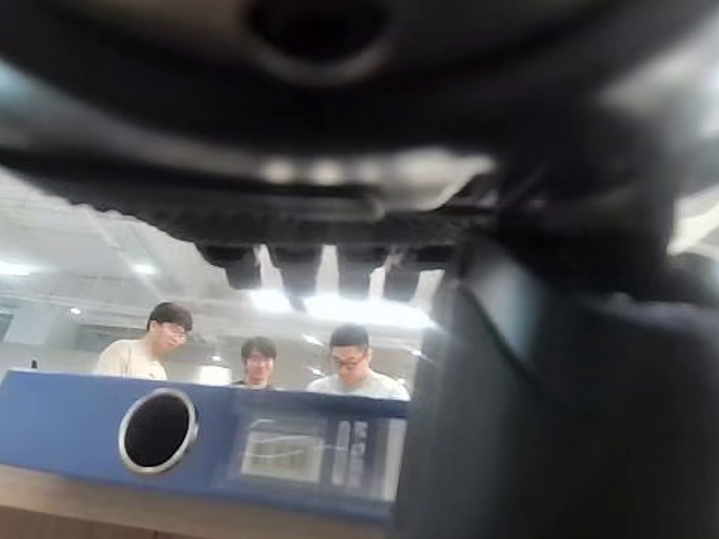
Out of the spot at pixel x=62, y=379 and the spot at pixel x=262, y=226, which one is the farther away?
[A] the spot at pixel x=262, y=226
[B] the spot at pixel x=62, y=379
=> B
What is the distance between the spot at pixel x=423, y=496 and the spot at pixel x=607, y=376, measured point to point?
[A] 15 millimetres
[B] 3 millimetres
[C] 32 millimetres
[D] 7 millimetres
=> C
What distance separates the spot at pixel x=607, y=376 from the camera?
[A] 93 millimetres
[B] 43 millimetres
[C] 20 millimetres
=> B
depth from camera for the spot at pixel x=268, y=102
[A] 48 millimetres
[B] 24 millimetres
=> A
Work out how far the spot at pixel x=695, y=289 is from the camera's viewpoint.
[A] 72 millimetres
[B] 21 millimetres
[C] 48 millimetres
[D] 32 millimetres
=> C
